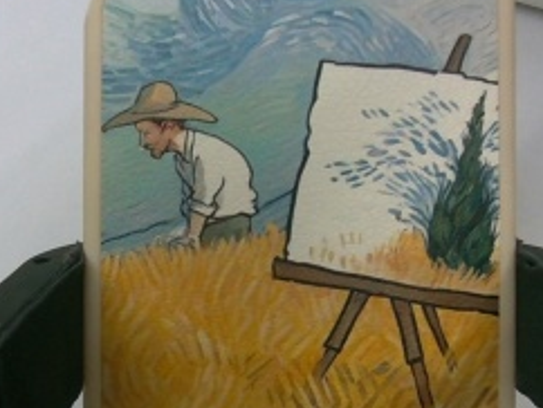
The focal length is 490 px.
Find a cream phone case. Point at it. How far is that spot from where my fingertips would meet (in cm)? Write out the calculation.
Where the fingertips would meet: at (295, 266), depth: about 11.4 cm
Cream phone case: at (301, 104), depth: about 8.0 cm
Forward = object depth - fingertip depth = 8.0 - 11.4 = -3.4 cm
Right of the fingertips: about -0.2 cm
Down from the fingertips: about -2.9 cm
Straight-line distance = sqrt(forward^2 + right^2 + down^2) = sqrt((-3.4)^2 + (-0.2)^2 + (-2.9)^2) = 4.5 cm
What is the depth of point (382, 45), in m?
0.081
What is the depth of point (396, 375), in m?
0.080
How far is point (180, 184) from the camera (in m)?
0.080
